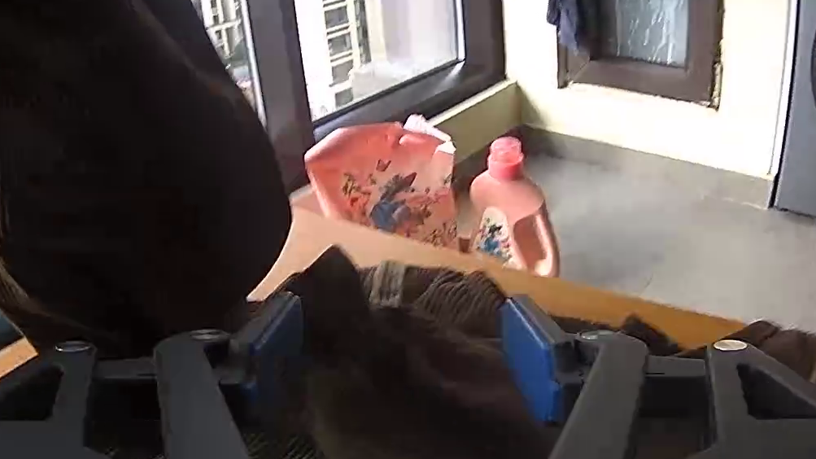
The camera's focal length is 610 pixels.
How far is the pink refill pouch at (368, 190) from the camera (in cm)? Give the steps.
Physical size ≈ 23.8 cm
Endpoints: (315, 197), (452, 181)
Apparent size = sqrt((452 - 315)^2 + (197 - 181)^2) = 138 px
Depth = focal length * physical size / apparent size = 610 * 23.8 / 138 = 105.2 cm
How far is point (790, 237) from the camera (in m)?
1.234
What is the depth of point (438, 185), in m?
1.050
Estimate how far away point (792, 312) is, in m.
1.011
